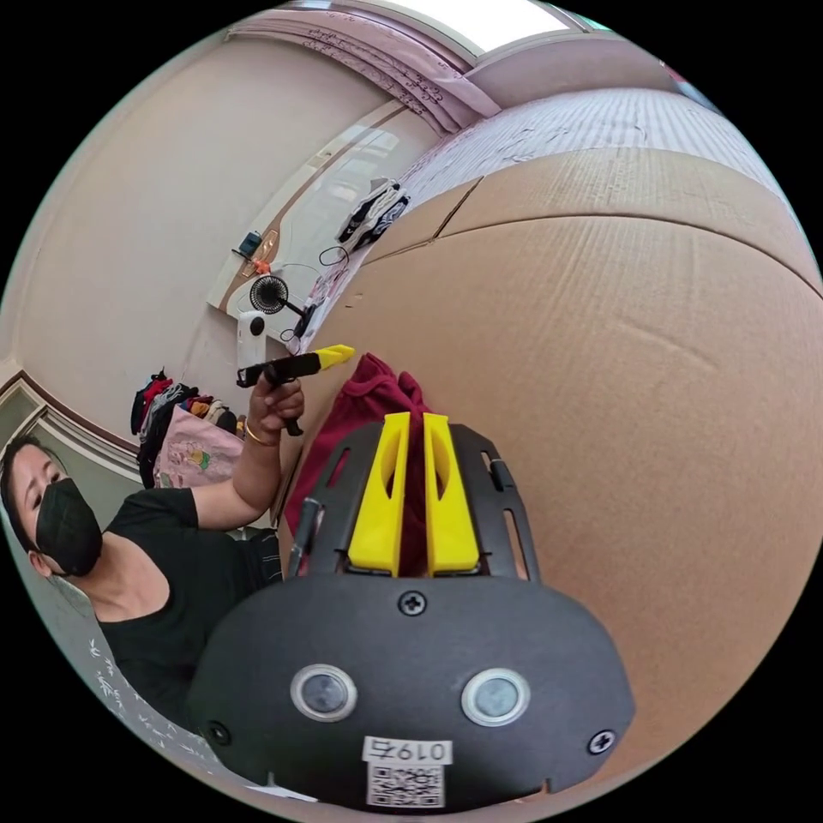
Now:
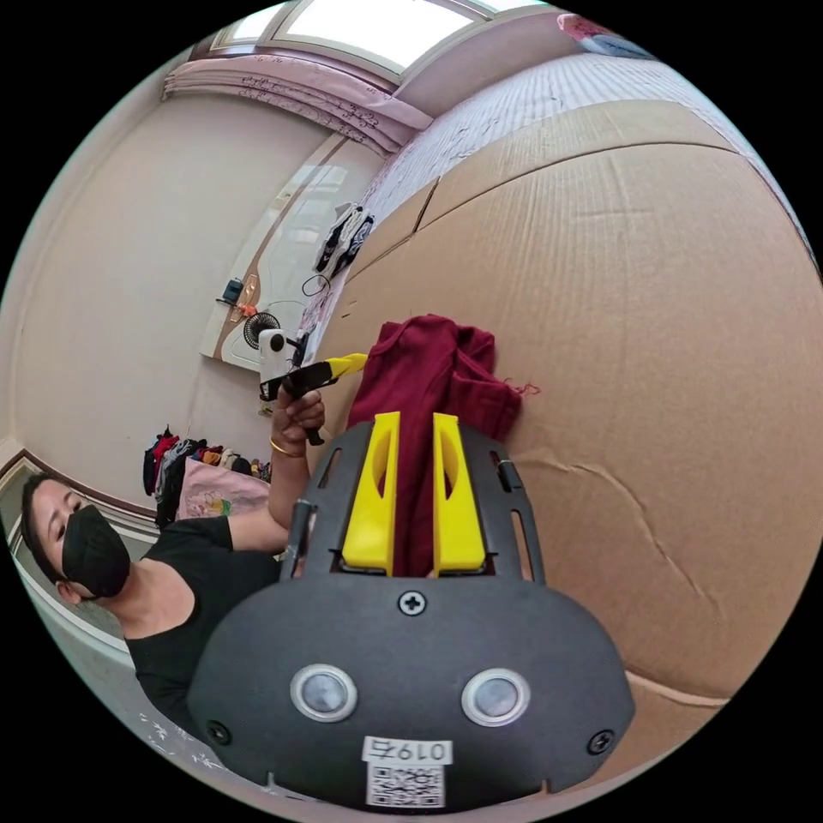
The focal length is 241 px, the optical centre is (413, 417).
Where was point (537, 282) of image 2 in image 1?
[532, 393]
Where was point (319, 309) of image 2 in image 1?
[332, 282]
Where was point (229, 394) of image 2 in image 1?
[228, 347]
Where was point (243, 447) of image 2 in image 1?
[232, 401]
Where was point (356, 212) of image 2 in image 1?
[391, 189]
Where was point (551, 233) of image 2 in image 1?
[577, 324]
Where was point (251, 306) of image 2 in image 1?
[266, 263]
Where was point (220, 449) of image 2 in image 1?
[210, 400]
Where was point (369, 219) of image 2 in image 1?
[404, 199]
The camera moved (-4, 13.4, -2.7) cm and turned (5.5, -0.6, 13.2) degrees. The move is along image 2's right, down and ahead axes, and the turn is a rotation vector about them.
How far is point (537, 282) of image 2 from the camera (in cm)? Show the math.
Match in image 1: (532, 393)
Lens distortion: too large to triangulate
Depth by eye ~ 24.2 cm
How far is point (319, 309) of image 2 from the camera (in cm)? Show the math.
Match in image 1: (332, 282)
Lens distortion: too large to triangulate
Depth by eye ~ 141.4 cm
